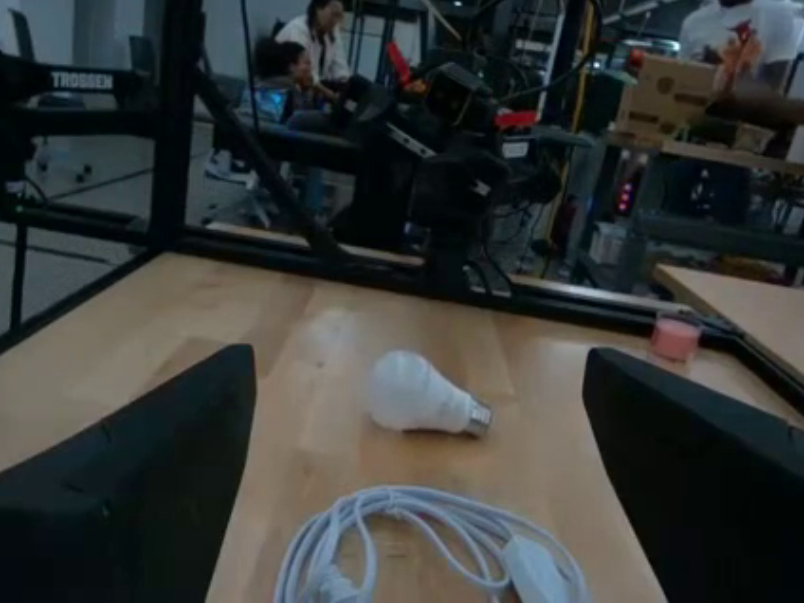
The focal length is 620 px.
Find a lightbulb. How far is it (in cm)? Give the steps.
Position in the image: (418, 402)
Edge pixels: (370, 388), (468, 395)
Size in the image = sqrt((468 - 370)**2 + (395 - 388)**2) = 98 px
Physical size ~ 7.4 cm
Distance = focal length * physical size / size in the image = 620 * 7.4 / 98 = 46.8 cm
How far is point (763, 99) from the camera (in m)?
2.208
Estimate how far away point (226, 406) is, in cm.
9.1
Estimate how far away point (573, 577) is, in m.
0.320
